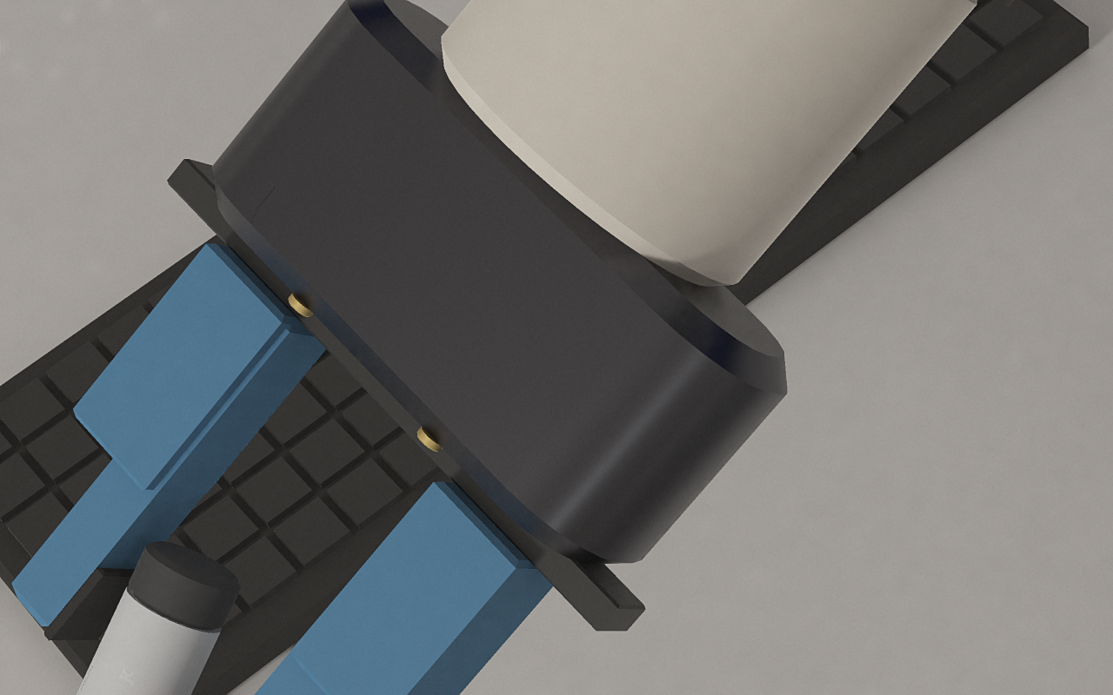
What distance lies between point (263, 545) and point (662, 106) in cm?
40.4

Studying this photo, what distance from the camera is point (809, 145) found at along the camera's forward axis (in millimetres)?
486

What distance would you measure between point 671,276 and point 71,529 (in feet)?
0.404

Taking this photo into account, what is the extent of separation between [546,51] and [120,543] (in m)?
0.124

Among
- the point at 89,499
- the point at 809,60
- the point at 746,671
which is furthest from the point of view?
the point at 746,671

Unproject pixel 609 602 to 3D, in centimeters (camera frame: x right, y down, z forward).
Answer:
(0.9, 4.2, 49.6)

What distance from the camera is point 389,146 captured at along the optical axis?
50.3 centimetres

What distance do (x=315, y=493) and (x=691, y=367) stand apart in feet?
1.304

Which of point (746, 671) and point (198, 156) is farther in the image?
point (198, 156)

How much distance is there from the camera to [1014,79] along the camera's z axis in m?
0.914

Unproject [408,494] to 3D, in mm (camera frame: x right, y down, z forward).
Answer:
(-42, 42, 860)

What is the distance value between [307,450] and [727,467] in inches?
4.77

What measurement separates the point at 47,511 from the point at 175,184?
0.354m

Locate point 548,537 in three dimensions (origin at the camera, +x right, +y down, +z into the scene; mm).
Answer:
(-1, 31, 492)

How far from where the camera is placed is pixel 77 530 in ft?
1.762

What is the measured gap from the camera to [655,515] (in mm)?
496

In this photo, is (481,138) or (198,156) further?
(198,156)

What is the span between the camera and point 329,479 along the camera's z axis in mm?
865

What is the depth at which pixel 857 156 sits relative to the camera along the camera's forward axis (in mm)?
905

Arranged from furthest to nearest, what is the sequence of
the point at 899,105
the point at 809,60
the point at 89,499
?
the point at 899,105
the point at 89,499
the point at 809,60

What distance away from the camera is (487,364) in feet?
1.615

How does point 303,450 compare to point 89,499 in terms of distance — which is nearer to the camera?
point 89,499

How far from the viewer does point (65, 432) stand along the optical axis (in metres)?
0.889
